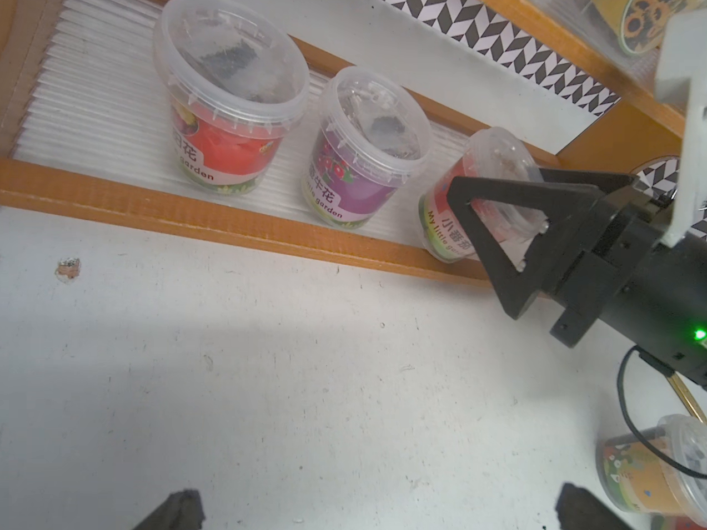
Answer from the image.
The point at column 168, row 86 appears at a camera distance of 16.9 cm.
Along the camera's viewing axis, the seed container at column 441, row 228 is 26.1 cm out.
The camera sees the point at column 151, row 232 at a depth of 21.3 cm.
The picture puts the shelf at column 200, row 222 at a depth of 20.5 cm.
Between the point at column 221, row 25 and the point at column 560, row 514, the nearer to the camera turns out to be the point at column 560, row 514.
